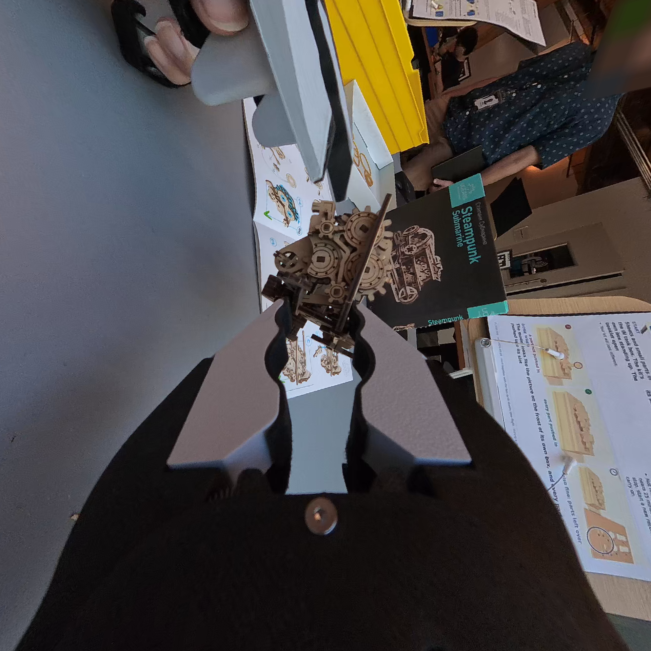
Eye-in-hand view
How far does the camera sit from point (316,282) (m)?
It's 0.144 m away.
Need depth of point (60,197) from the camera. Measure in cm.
Roughly 12.7 cm from the viewpoint.
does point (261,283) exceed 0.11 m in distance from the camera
Yes
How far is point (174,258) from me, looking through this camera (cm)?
I'd say 16.9 cm.
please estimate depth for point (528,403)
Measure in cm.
I'd estimate 33.9 cm.
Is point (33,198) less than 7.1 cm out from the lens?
No
